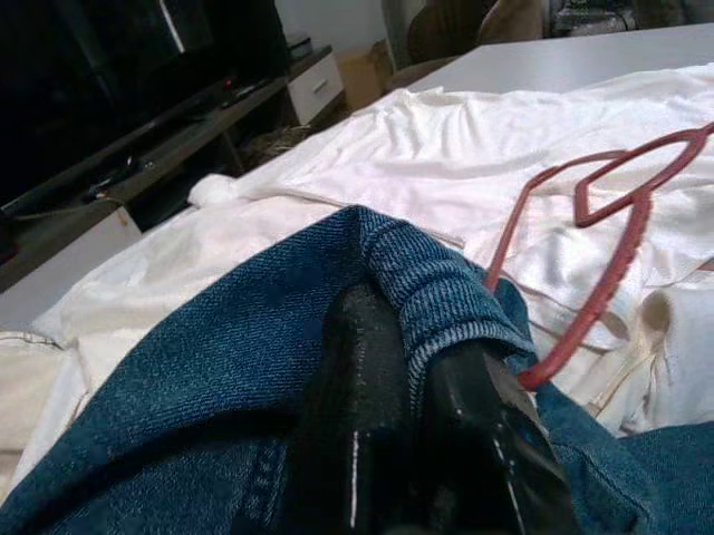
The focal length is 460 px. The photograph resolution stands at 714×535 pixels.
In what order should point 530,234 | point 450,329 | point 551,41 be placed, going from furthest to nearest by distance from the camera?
point 551,41
point 530,234
point 450,329

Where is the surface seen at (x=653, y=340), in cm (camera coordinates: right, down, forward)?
(15.7, 3.9, 24.1)

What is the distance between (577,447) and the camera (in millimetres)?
193

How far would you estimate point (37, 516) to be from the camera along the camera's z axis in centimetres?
10.0

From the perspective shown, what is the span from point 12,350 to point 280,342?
448mm

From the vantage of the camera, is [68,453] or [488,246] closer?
[68,453]

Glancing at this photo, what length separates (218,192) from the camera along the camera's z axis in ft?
2.29

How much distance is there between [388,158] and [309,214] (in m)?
0.17

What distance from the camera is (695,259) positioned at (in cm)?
30.2

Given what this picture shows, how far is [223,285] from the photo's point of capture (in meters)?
0.10

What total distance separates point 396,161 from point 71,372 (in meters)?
0.43

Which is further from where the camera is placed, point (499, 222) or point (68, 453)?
point (499, 222)

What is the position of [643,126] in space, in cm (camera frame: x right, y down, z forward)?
(31.6, -16.0, 50.2)

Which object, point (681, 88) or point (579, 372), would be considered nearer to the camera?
point (579, 372)

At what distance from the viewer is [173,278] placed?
0.48 meters

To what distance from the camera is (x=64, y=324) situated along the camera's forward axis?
0.48 m

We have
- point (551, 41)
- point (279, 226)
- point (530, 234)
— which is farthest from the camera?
point (551, 41)

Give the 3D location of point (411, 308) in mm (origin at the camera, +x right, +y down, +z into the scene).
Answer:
(8, 6, 71)

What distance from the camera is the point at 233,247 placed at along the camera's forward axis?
48.8cm

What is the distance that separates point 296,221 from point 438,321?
44.3 cm

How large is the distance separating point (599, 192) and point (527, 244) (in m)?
0.11

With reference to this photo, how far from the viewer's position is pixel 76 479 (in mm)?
99

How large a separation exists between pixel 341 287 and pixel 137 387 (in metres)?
0.05
